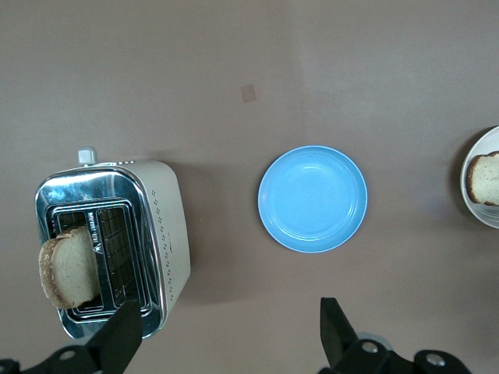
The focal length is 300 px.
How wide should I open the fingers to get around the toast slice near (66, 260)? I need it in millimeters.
70 mm

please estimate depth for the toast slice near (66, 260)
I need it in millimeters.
377 mm

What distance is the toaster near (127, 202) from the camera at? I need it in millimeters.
389 mm

